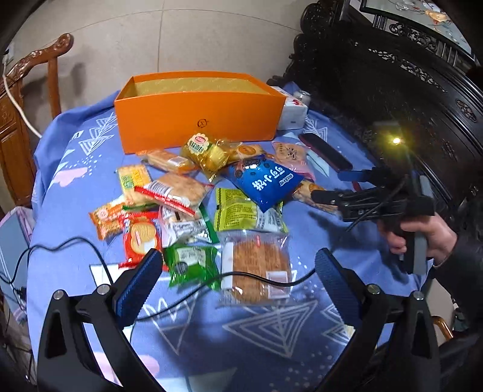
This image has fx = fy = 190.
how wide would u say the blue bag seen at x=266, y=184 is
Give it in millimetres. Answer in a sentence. The width of the blue bag seen at x=266, y=184 is 86 mm.
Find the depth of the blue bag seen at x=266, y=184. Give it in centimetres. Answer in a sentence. The camera sees the blue bag seen at x=266, y=184 at a depth of 26.0 cm.
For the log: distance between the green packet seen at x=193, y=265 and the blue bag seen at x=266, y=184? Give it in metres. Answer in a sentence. A string stretched from the green packet seen at x=193, y=265 to the blue bag seen at x=266, y=184 would measure 0.149 m.
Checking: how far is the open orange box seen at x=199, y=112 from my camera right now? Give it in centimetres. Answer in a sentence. The estimated depth of the open orange box seen at x=199, y=112 from the camera is 30.5 cm.
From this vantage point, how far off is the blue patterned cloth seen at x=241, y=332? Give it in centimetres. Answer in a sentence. Relative to the camera, the blue patterned cloth seen at x=241, y=332 sits at a depth of 15.9 cm.
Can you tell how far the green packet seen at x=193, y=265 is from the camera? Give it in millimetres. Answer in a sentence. In this image, the depth of the green packet seen at x=193, y=265 is roughly 171 mm.
